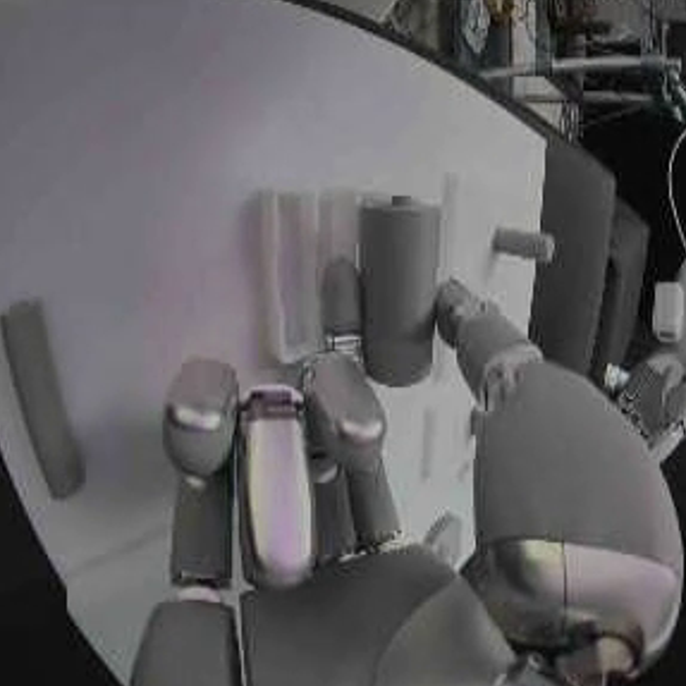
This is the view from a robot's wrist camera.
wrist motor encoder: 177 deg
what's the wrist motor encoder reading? the wrist motor encoder reads 177 deg.
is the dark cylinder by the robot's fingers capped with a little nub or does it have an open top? it's closed at the top, with a little nub sticking out.
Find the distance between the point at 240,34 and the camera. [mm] 101 millimetres
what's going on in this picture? a gray robotic hand is reaching over a pale tabletop with its fingers around a dark gray cylinder, with a few other gray pieces lying around and some cluttered equipment in the background.
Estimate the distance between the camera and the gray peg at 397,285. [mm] 118 millimetres
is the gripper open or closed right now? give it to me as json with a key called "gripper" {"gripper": "open"}
